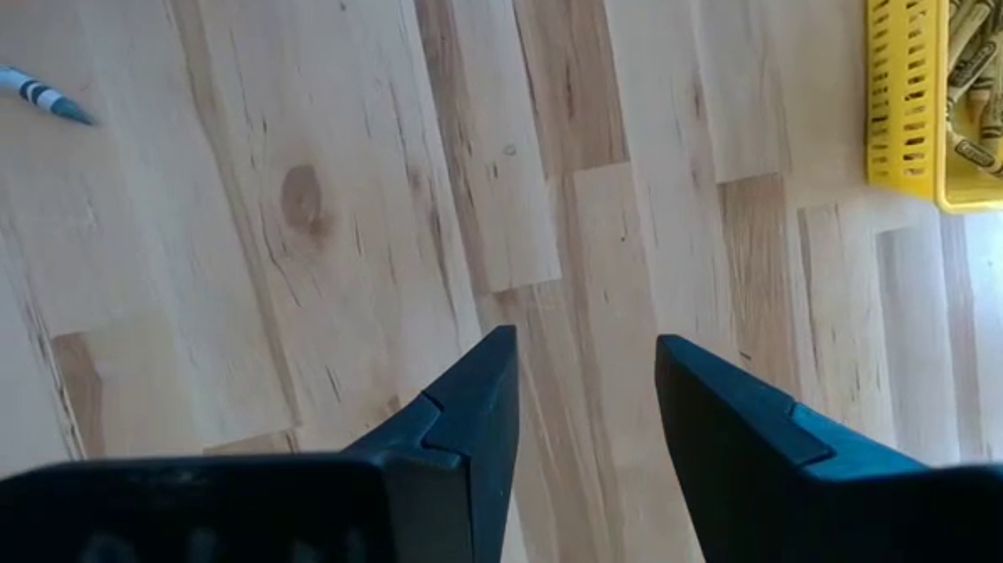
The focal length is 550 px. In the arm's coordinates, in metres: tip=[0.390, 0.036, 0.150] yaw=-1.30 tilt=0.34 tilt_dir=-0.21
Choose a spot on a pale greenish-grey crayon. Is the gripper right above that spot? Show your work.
Pale greenish-grey crayon: at (36, 91)
Spot straight below the gripper: (520, 278)
Offset right in the picture ≈ -0.194 m
Offset up in the picture ≈ 0.078 m
Picture right, in the arm's axes = (cos(yaw), sin(yaw)) = (cos(-1.30), sin(-1.30)) = (0.267, -0.964)
Picture up, in the arm's axes = (-sin(yaw), cos(yaw)) = (0.964, 0.267)
Move = offset right * picture right + offset up * picture up = -0.194 * (0.267, -0.964) + 0.078 * (0.964, 0.267) = (0.023, 0.208) m
New position = tip + move = (0.390, 0.036) + (0.023, 0.208) = (0.413, 0.244) m
Length of the move = sqrt(0.023^2 + 0.208^2) = 0.209 m
Lined up (within 0.02 m)? 0.209 >= 0.02, so no
